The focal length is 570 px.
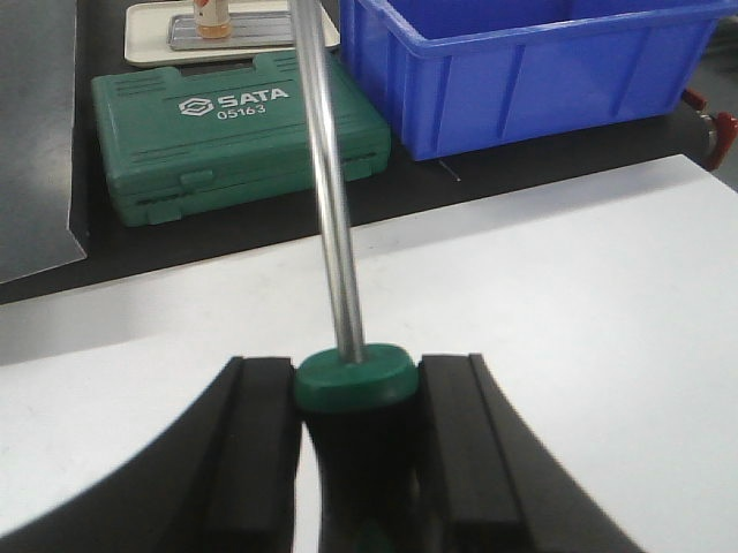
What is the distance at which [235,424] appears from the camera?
0.303ft

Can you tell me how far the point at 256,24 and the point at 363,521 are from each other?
110.3 cm

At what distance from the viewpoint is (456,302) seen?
64.5 cm

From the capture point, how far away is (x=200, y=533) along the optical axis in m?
0.070

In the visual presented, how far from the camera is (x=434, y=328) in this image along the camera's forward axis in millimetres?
618

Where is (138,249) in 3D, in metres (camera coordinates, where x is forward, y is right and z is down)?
(0.665, -0.254, -0.002)

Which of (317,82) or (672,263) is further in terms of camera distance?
(672,263)

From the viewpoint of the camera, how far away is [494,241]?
2.370ft

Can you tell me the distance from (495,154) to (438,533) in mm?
774

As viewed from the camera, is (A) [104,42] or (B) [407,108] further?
(A) [104,42]

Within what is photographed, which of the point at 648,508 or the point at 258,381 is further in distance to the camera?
the point at 648,508

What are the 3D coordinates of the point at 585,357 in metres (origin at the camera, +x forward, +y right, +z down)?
(0.592, 0.236, 0.111)

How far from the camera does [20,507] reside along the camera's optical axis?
47.0 centimetres

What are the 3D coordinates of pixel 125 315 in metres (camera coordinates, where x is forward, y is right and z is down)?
(0.621, -0.252, 0.070)

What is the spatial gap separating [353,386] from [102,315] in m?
0.583

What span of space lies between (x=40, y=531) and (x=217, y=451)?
0.025 meters

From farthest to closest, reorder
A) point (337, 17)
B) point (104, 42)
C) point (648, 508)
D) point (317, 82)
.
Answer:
point (337, 17), point (104, 42), point (648, 508), point (317, 82)

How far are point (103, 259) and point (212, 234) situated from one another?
125 mm

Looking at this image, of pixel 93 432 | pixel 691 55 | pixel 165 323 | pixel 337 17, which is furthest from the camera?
pixel 337 17

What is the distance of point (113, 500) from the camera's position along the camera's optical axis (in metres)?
0.071

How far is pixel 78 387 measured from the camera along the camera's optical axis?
21.81 inches

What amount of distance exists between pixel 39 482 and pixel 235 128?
1.386 ft

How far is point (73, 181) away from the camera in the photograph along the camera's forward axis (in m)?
0.592
